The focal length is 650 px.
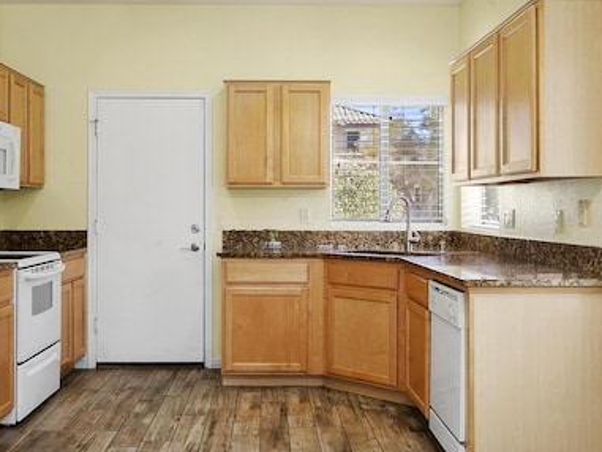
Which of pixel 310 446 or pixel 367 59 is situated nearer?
pixel 310 446

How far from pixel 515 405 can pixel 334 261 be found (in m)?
1.82

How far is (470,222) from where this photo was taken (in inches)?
190

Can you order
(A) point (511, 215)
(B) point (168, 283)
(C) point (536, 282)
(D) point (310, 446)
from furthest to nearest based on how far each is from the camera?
(B) point (168, 283) > (A) point (511, 215) > (D) point (310, 446) > (C) point (536, 282)

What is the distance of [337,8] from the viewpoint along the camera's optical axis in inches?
199

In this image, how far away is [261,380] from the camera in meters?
4.41

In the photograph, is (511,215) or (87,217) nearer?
(511,215)

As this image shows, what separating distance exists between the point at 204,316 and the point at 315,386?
3.44 feet

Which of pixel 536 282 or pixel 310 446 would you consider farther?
pixel 310 446

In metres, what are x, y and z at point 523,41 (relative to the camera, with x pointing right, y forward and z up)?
(0.97, 2.96, 0.80)

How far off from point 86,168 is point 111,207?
1.17 ft

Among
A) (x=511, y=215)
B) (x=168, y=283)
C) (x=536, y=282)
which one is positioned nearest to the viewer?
(x=536, y=282)

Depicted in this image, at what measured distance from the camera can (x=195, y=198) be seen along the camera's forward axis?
16.3 ft

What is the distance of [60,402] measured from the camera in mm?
3949

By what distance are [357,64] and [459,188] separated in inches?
47.9

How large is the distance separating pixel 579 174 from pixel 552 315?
61 centimetres

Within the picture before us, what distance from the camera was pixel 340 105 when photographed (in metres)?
5.04

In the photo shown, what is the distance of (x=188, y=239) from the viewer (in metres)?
4.95

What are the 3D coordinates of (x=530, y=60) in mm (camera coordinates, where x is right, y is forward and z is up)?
(979, 2893, 704)

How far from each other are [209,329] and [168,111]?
66.3 inches

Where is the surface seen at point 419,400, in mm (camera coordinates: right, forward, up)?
(645, 3562, -955)

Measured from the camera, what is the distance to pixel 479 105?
3.54 metres

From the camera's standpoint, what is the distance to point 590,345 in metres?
2.76
